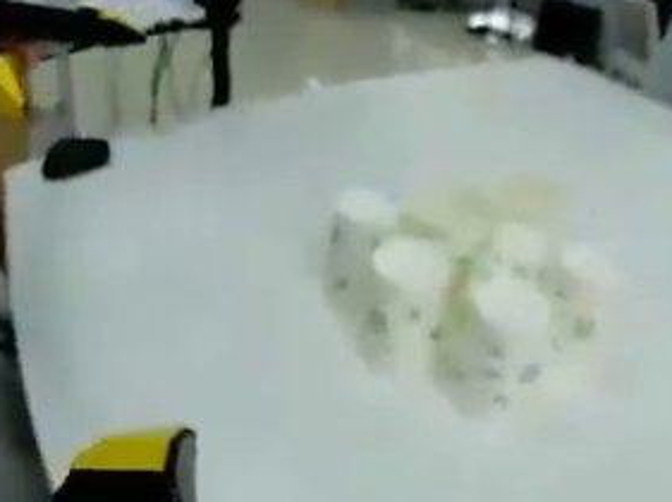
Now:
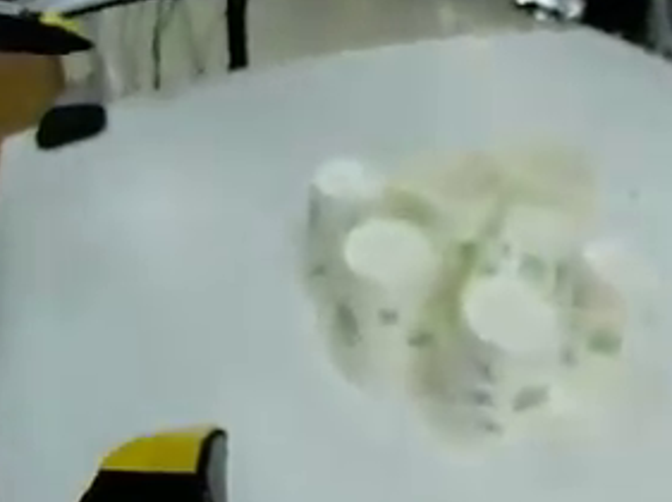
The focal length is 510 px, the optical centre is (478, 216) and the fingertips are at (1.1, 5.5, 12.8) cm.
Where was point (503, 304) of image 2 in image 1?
[507, 300]
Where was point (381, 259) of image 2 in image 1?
[407, 268]
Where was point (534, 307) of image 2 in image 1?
[531, 301]
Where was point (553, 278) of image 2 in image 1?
[536, 282]
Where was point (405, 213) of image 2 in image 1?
[419, 234]
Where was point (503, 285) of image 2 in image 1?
[505, 286]
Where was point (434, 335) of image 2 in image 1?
[444, 332]
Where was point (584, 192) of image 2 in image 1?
[561, 209]
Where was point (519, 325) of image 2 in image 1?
[525, 312]
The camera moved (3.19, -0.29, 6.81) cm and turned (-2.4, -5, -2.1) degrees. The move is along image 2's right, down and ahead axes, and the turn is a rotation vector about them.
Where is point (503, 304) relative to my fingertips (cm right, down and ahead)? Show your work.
In image 1: (507, 300)
Lens distortion: small
Without the rotation = (507, 300) rotated by (2.4, 5, 2.1) degrees = (549, 281)
Shift in x = 549 - 503 = 46 px
Pixels from centre = 549 - 478 = 71 px
Depth = (focal length * move right - pixels from centre * move ahead) / shift = (510 * 3.19 - 71 * 6.81) / 46 = (1626.9 - 483.51) / 46 = 1143.39 / 46 = 24.9 cm
Right of the camera = (x - centre x) * depth / focal length = (503 - 478) * 24.9 / 510 = 1.2 cm
Down from the camera = (y - centre y) * depth / focal length = (304 - 216) * 24.9 / 510 = 4.3 cm
From the fingertips = (right, down, depth) - fingertips = (1.2, 4.3, 24.9) - (1.1, 5.5, 12.8) = (0.1, -1.2, 12.1) cm
If I closed now, would that point be between the fingertips? no
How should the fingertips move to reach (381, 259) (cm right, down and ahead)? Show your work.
In image 1: (407, 268)
Lens distortion: small
Without the rotation = (407, 268) rotated by (2.4, 5, 2.1) degrees = (451, 244)
Shift in x = 451 - 381 = 70 px
Pixels from centre = 451 - 478 = -27 px
Depth = (focal length * move right - pixels from centre * move ahead) / shift = (510 * 3.19 - (-27) * 6.81) / 70 = (1626.9 - (-183.87)) / 70 = 1810.77 / 70 = 25.9 cm
Right of the camera = (x - centre x) * depth / focal length = (381 - 478) * 25.9 / 510 = -4.9 cm
Down from the camera = (y - centre y) * depth / focal length = (259 - 216) * 25.9 / 510 = 2.2 cm
From the fingertips = (right, down, depth) - fingertips = (-4.9, 2.2, 25.9) - (1.1, 5.5, 12.8) = (-6.0, -3.3, 13.1) cm
If I closed now, would that point be between the fingertips? no
